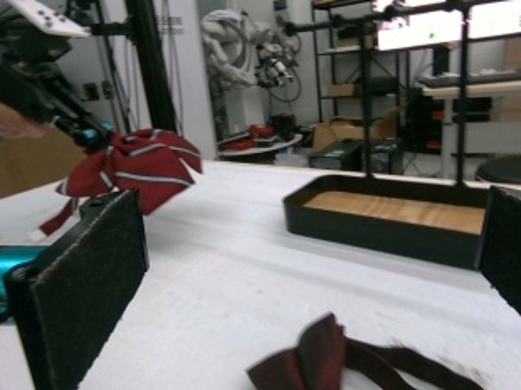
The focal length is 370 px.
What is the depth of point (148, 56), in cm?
143.2
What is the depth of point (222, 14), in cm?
285.1
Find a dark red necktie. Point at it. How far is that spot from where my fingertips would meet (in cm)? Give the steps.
Where the fingertips would meet: at (301, 209), depth: about 11.2 cm
Dark red necktie: at (142, 162), depth: about 34.5 cm
Ahead = object depth - fingertip depth = 34.5 - 11.2 = 23.3 cm
Right of the fingertips: about -13.2 cm
Down from the fingertips: about -3.1 cm
Straight-line distance = sqrt(ahead^2 + right^2 + down^2) = sqrt(23.3^2 + (-13.2)^2 + (-3.1)^2) = 27.0 cm
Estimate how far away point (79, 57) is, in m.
2.168
